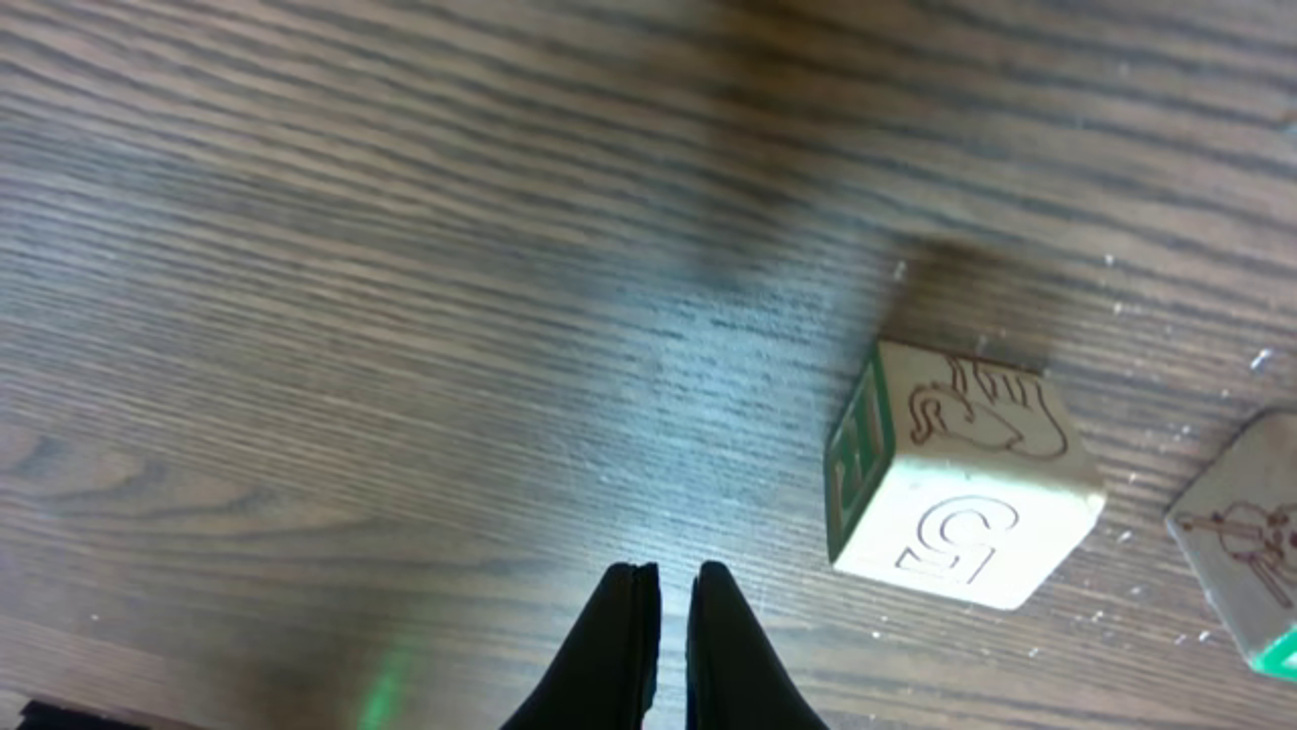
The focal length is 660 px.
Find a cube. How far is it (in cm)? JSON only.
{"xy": [965, 495], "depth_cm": 9.2}
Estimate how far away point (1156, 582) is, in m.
0.14
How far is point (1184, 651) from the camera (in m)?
0.15
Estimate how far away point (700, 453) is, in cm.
13.8
